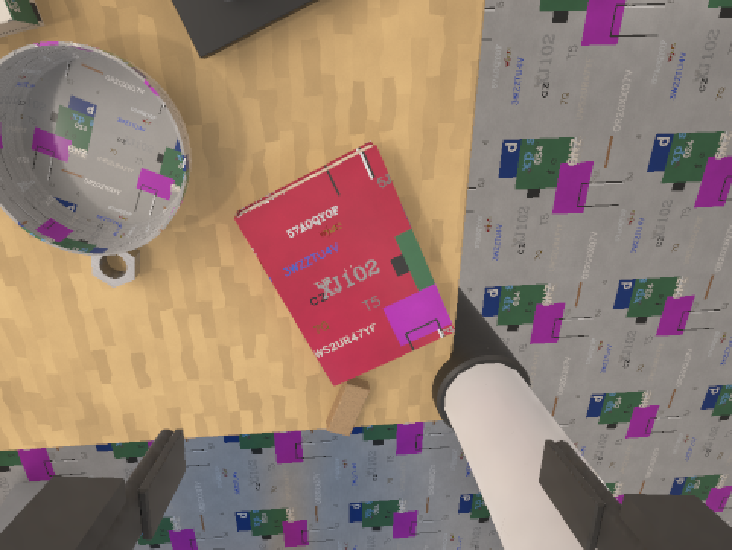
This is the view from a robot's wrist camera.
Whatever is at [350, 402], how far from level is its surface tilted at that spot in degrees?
1°.
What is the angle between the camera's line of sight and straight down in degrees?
23°.
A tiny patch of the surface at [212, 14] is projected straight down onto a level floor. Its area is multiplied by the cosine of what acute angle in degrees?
0°.
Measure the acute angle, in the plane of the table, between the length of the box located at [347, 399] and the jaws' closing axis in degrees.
72°.
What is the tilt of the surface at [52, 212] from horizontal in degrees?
81°.
